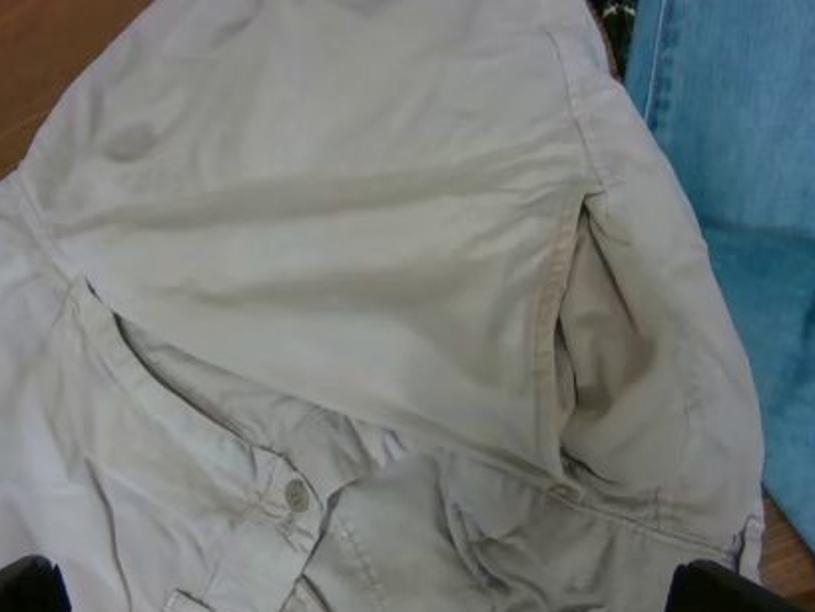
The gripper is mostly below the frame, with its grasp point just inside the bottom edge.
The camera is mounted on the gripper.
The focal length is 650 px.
Please estimate the fingertips' distance from the cloth at pixel column 297, row 365. In millimeters, please. Leave out the unit. 265
